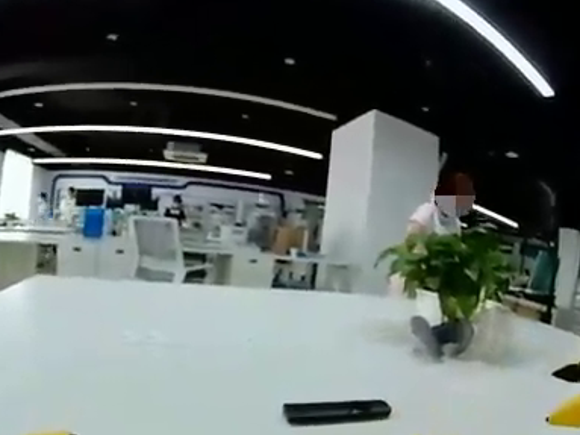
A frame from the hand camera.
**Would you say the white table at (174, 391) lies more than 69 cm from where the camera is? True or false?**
False.

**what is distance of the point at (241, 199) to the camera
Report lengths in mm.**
~4658 mm.

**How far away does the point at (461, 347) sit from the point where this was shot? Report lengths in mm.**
~639 mm.

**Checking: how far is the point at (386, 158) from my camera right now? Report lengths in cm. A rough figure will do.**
~313 cm.

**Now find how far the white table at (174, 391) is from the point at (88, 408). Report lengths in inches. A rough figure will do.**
~5 in.

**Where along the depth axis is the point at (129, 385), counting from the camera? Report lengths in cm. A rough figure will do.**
~34 cm.

